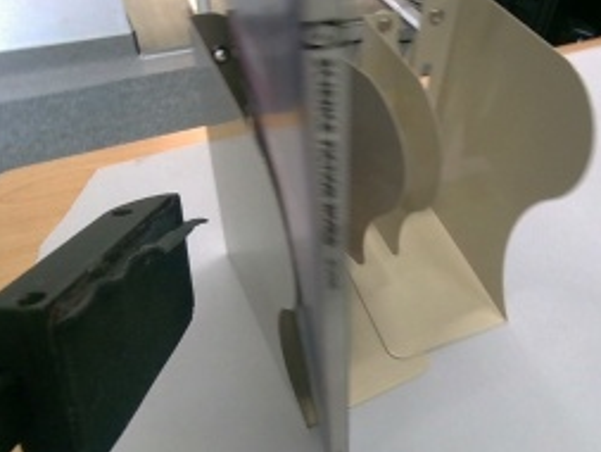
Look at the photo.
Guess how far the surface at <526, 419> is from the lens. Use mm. About 283 mm.
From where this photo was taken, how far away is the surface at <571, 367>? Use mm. About 303 mm.
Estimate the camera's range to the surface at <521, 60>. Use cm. About 25.8 cm.
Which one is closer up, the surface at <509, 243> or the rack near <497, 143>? The rack near <497, 143>.
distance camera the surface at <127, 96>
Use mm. About 1657 mm.
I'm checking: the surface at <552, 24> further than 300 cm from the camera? No.
